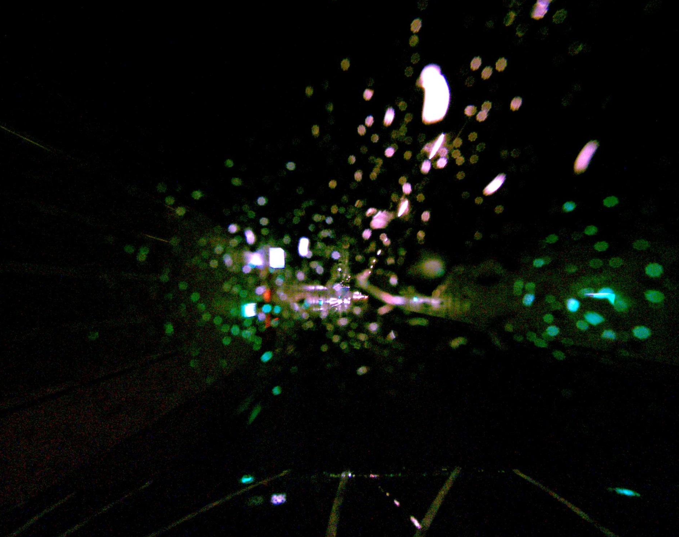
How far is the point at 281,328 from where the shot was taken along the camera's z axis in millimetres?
12055

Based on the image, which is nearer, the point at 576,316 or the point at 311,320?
the point at 576,316

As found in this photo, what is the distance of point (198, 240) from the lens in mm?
5645

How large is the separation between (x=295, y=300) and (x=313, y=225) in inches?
142

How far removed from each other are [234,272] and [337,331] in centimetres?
1023

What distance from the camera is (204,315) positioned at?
5.69 metres

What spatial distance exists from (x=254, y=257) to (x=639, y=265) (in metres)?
8.94

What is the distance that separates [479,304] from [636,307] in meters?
9.03

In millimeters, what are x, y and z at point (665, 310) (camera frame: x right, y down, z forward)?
(6416, 811, 6290)

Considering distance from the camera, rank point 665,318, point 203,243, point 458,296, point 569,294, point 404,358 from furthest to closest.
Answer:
point 458,296, point 569,294, point 404,358, point 665,318, point 203,243

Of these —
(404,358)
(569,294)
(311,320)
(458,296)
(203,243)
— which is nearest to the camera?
(203,243)

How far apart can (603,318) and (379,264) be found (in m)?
24.8

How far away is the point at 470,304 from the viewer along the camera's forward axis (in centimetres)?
1716

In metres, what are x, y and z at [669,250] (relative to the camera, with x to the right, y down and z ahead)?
(6.39, -0.35, 6.31)

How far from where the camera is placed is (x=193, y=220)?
553 centimetres

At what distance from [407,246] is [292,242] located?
9.75 m

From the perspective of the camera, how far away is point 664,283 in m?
6.34

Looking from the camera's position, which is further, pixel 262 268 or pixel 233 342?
pixel 262 268

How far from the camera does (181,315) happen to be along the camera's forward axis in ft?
16.2

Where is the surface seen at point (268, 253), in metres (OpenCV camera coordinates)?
(-2.24, -0.46, 10.48)

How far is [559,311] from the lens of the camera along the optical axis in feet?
31.8

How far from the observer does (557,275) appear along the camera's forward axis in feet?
32.2
